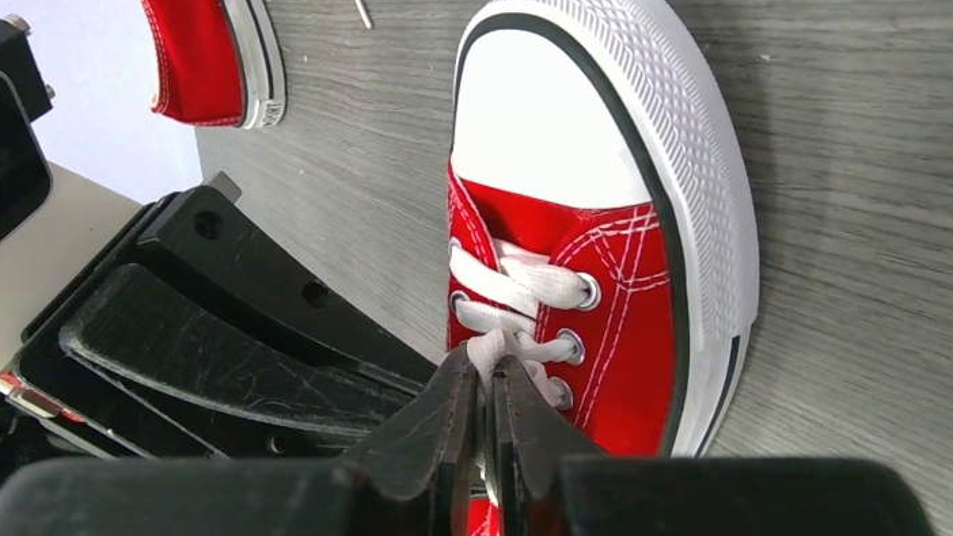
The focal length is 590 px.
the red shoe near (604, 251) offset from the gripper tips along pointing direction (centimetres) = 1.2
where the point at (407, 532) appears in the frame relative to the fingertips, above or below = below
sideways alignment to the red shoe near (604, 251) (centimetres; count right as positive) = 2.8
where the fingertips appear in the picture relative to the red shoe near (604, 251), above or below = below
